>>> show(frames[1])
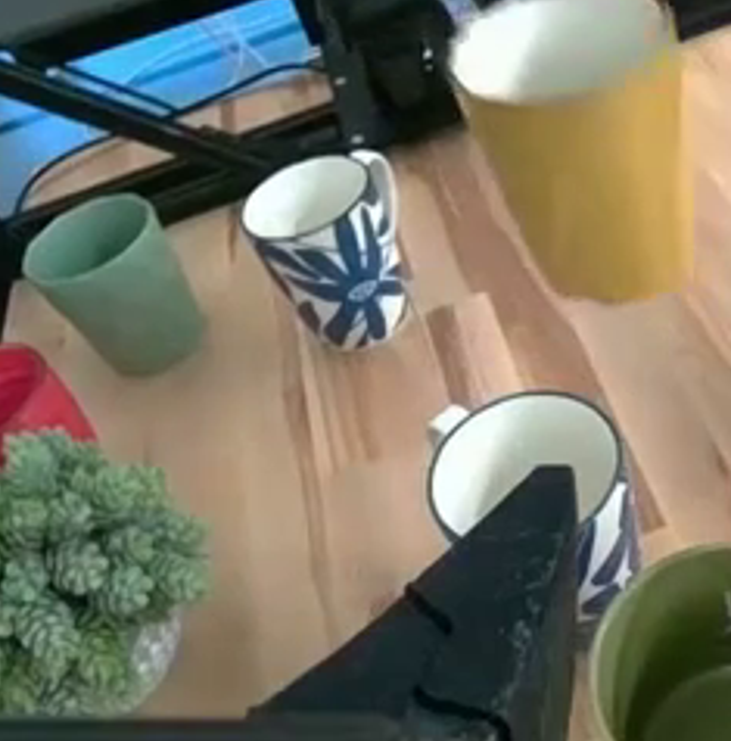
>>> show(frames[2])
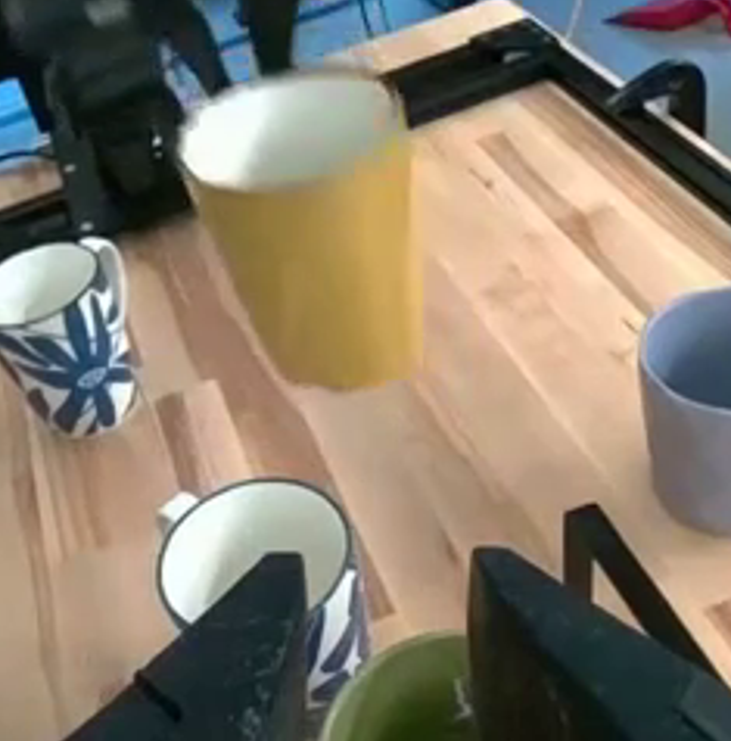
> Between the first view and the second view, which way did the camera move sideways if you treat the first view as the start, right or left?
Right.
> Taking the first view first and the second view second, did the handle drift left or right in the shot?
Left.
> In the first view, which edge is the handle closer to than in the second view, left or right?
Right.
